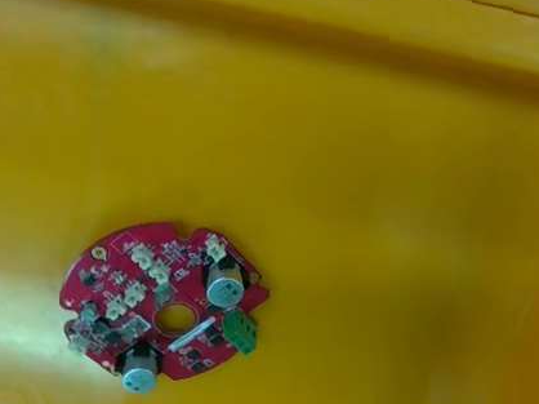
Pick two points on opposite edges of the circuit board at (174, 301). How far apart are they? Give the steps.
True size: about 8.7 cm
Edge pixels: (62, 288), (251, 311)
Size in the image = sqrt((251 - 62)^2 + (311 - 288)^2) = 190 px
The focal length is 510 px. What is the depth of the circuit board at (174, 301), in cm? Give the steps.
Depth = focal length * true size / size in the image = 510 * 8.7 / 190 = 23.4 cm
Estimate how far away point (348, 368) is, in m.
0.264
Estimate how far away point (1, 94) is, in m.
0.208
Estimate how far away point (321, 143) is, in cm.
22.2
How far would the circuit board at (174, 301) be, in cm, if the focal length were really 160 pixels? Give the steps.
Depth = focal length * true size / size in the image = 160 * 8.7 / 190 = 7.3 cm
